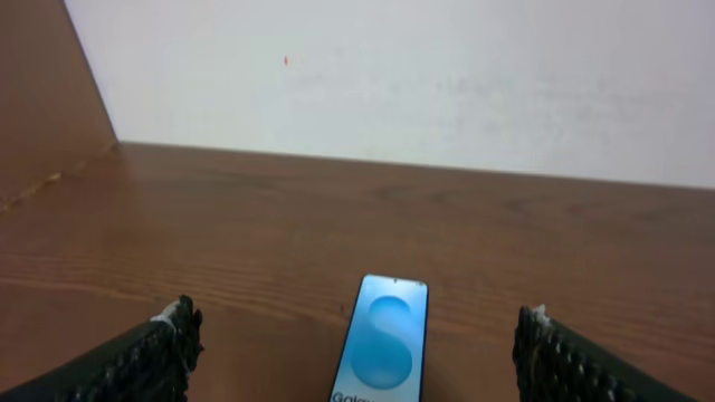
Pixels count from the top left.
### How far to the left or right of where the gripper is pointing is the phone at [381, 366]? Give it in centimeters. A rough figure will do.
2 centimeters to the right

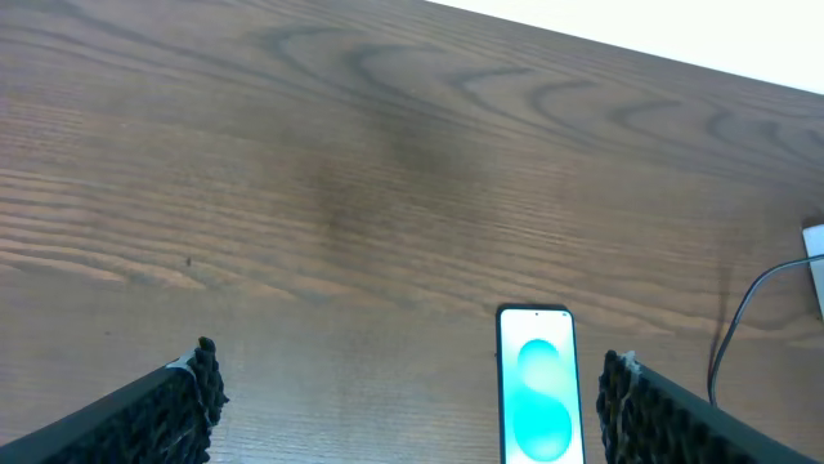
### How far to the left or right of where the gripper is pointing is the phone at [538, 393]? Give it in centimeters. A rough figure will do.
11 centimeters to the right

